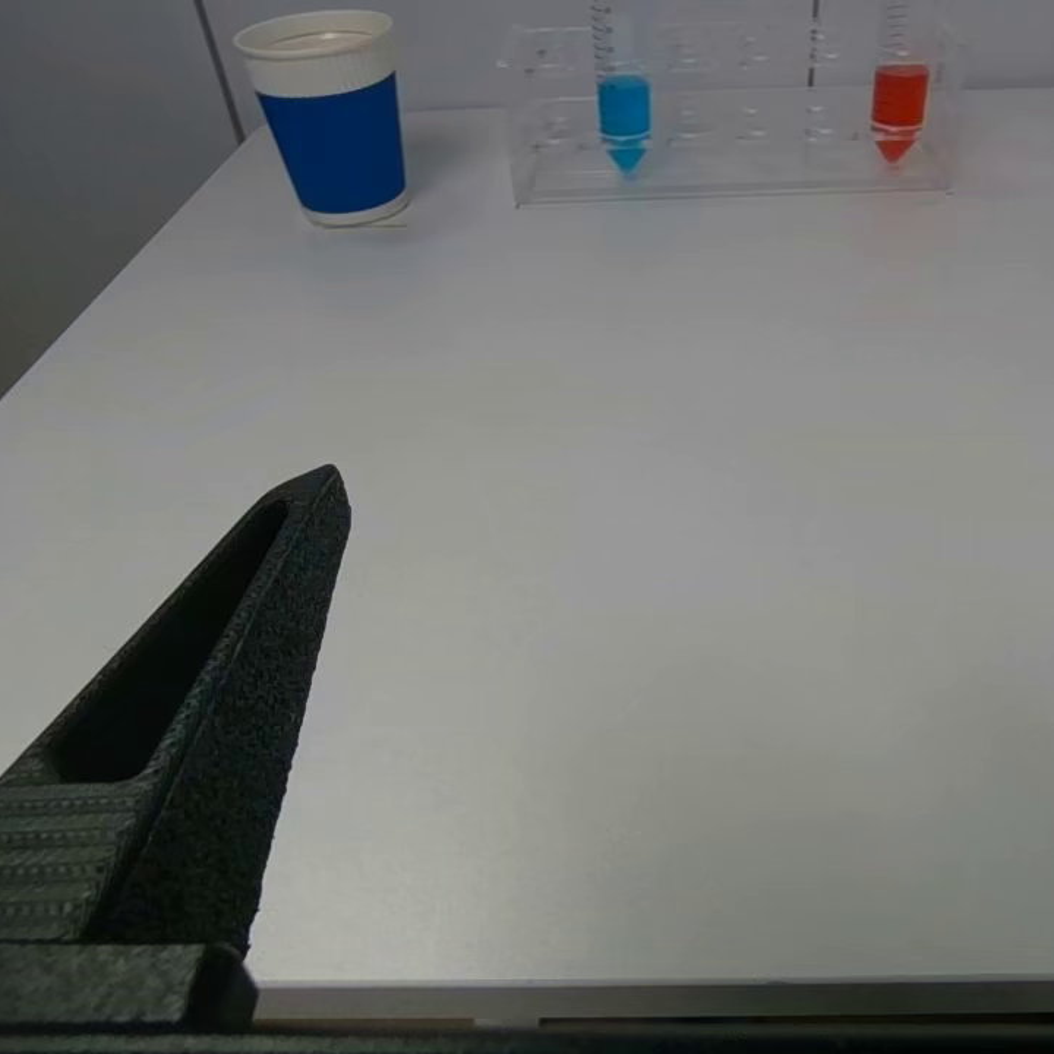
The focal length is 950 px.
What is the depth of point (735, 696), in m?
0.27
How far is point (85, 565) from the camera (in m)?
0.32
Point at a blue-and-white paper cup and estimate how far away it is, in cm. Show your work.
Pixel: (318, 56)
Edge pixels: (269, 124), (398, 112)
Size in the image = √((398 − 269)² + (124 − 112)²) = 130 px
Actual size ≈ 6.5 cm
Distance from the camera = focal length × actual size ÷ size in the image = 950 × 6.5 ÷ 130 = 47.5 cm
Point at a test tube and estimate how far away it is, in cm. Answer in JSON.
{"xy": [903, 75], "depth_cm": 50.2}
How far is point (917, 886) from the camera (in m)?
0.22
